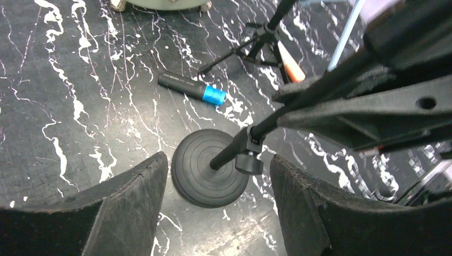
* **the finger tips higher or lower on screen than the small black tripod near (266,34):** lower
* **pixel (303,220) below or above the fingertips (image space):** below
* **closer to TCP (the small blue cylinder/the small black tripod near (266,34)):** small blue cylinder
